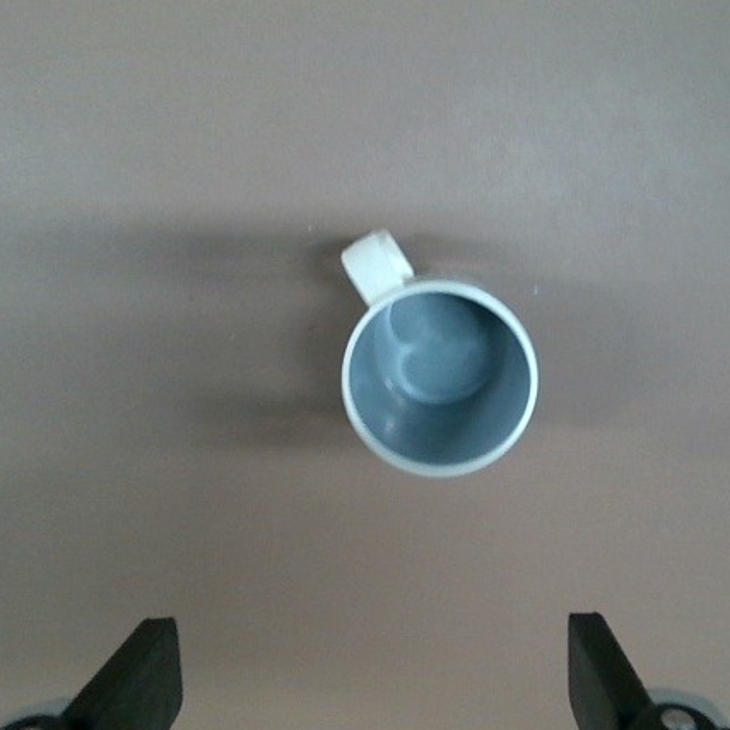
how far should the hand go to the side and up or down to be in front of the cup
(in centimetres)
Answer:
Move 2.4 cm to the right and 4.7 cm up.
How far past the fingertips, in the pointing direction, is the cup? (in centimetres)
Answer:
Estimated 20.7 cm.
